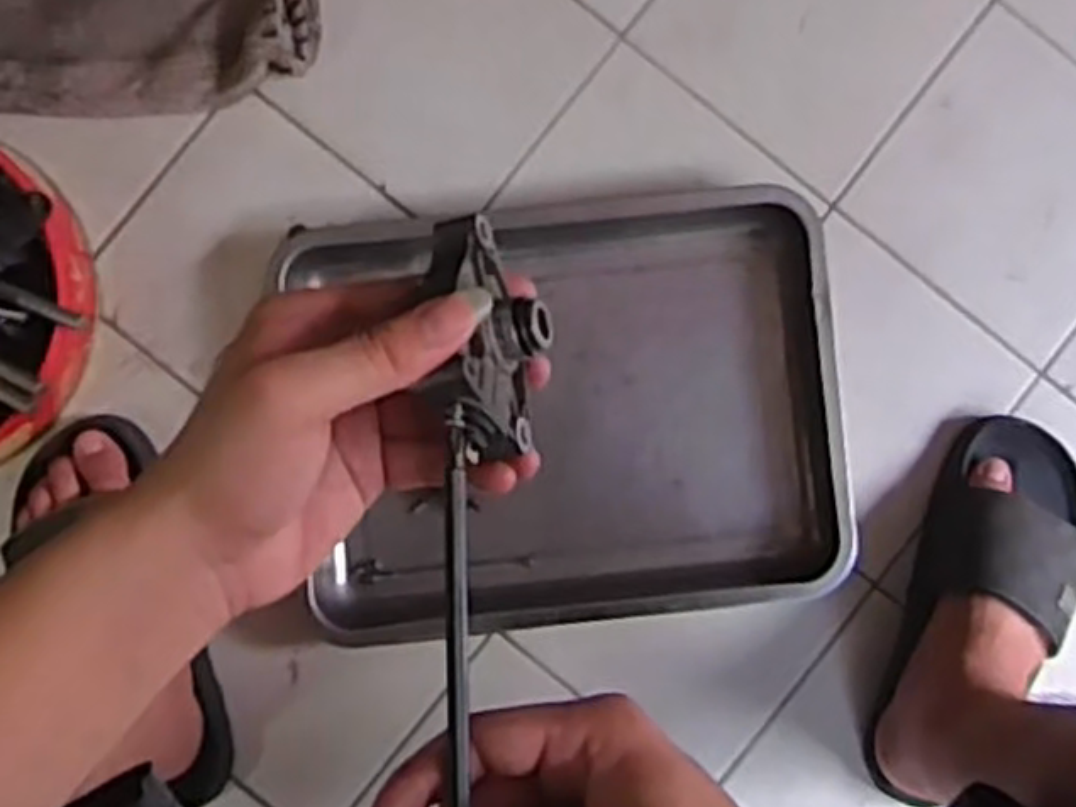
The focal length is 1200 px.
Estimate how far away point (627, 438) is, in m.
0.831
